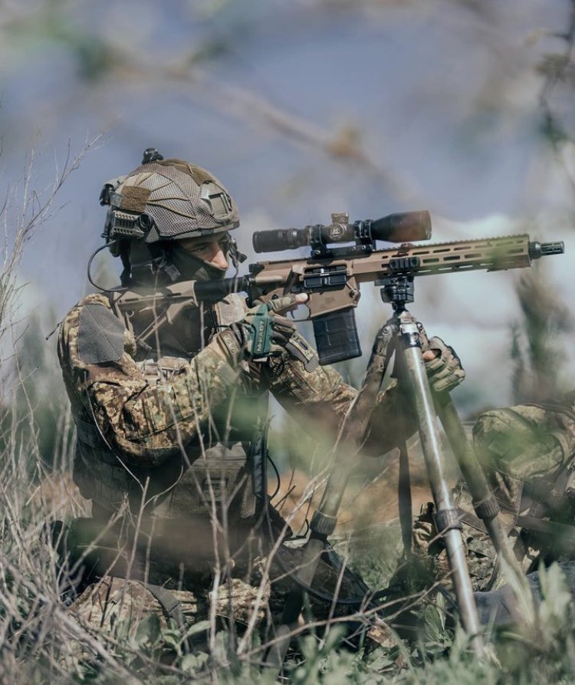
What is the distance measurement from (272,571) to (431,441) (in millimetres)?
2052

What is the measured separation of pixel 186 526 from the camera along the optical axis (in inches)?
348

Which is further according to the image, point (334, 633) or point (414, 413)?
point (414, 413)

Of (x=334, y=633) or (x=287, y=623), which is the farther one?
(x=287, y=623)

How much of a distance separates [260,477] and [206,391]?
37.2 inches

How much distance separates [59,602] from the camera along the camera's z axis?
20.9 ft

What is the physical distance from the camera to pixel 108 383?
27.9 ft

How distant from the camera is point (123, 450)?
8469 mm

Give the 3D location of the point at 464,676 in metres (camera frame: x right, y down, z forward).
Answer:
(0.56, 1.05, 5.66)

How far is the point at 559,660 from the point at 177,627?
2620 millimetres

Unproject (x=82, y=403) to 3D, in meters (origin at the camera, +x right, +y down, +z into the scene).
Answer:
(-1.00, 0.30, 8.73)

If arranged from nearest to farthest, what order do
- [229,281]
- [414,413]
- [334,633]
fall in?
[334,633] < [414,413] < [229,281]

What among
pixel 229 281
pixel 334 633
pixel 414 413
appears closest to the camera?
pixel 334 633

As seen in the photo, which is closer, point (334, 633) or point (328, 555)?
point (334, 633)

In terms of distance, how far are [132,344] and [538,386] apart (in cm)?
274

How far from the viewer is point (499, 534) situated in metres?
7.83

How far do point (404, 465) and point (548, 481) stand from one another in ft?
3.39

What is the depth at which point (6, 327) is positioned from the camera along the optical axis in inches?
364

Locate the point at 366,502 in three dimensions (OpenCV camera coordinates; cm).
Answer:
(64, 129, 1452)

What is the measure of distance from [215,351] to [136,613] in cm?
126

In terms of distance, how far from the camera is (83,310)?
8875 millimetres

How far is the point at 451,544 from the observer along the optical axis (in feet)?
23.1

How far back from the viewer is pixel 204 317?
9.30m
